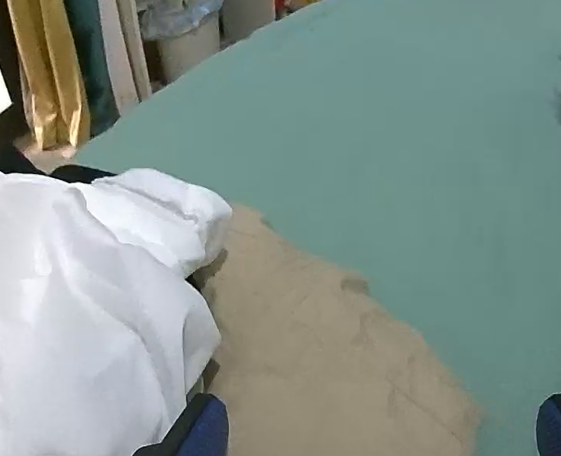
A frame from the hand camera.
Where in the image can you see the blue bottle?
can't see any blue bottle
